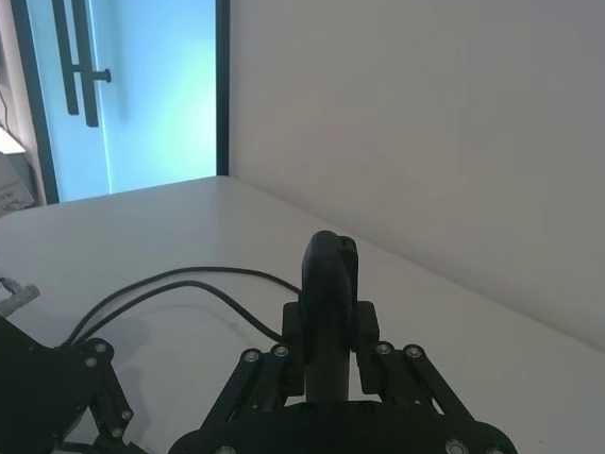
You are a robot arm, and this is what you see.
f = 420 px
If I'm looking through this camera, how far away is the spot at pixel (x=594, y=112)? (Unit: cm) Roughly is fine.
36 cm
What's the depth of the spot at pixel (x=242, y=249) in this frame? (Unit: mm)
496 mm
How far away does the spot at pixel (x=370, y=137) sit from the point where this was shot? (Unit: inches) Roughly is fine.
22 in
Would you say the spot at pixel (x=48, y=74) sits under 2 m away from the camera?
yes
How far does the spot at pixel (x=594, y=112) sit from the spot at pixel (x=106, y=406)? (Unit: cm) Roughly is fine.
43 cm
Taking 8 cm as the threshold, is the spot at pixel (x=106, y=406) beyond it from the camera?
yes
